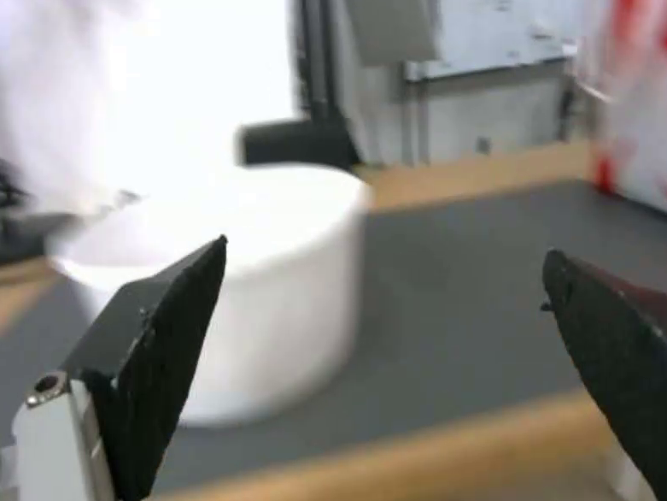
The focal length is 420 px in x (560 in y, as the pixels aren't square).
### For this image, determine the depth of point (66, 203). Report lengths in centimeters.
Looks like 83.8 centimeters.

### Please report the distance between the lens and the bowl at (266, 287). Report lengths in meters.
The depth is 0.243 meters.

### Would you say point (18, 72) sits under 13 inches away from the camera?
no

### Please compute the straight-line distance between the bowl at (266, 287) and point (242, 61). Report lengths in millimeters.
Estimated: 652 millimeters.

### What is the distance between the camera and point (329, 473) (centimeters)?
Depth: 24.4 centimeters.

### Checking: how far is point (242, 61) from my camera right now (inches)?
About 32.0 inches.

